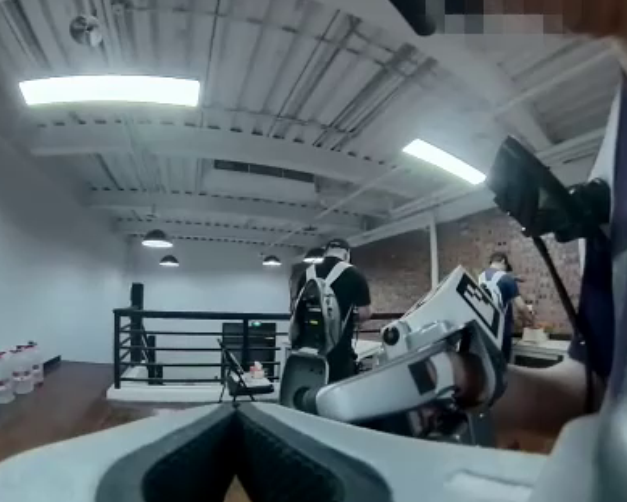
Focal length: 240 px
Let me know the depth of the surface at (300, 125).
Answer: Approximately 2626 mm.
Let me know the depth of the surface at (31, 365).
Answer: Approximately 1275 mm.
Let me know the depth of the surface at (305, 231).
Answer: Approximately 4919 mm.
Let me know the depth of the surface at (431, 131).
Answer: Approximately 2780 mm.
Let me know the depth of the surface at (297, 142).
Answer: Approximately 2960 mm.
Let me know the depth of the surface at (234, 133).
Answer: Approximately 2607 mm.
